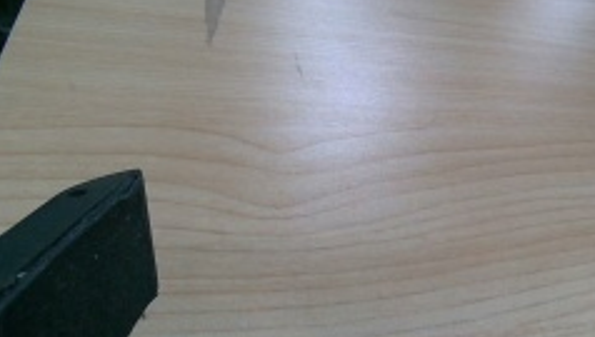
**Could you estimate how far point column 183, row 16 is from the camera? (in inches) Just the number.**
9.5

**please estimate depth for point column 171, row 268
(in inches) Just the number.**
5.7

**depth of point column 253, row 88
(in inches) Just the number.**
8.2

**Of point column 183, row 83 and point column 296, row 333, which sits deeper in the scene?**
point column 183, row 83

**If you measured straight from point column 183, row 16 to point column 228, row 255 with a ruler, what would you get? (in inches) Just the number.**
5.1

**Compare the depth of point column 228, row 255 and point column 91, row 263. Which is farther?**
point column 228, row 255

